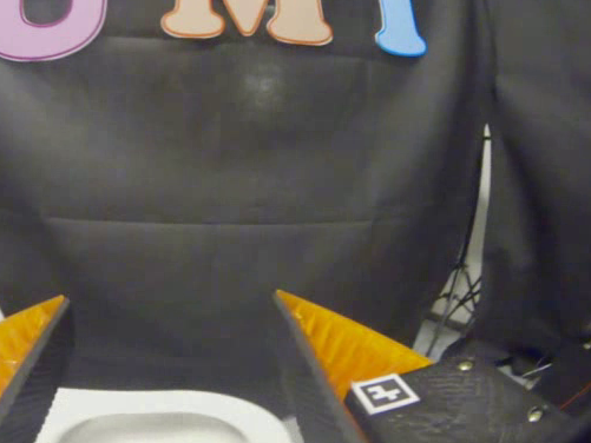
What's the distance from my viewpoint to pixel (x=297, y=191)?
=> approximately 74.7cm
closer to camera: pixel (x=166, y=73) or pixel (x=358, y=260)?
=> pixel (x=166, y=73)
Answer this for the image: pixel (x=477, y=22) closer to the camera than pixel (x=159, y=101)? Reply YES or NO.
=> NO
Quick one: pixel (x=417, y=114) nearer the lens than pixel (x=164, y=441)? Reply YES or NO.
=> NO
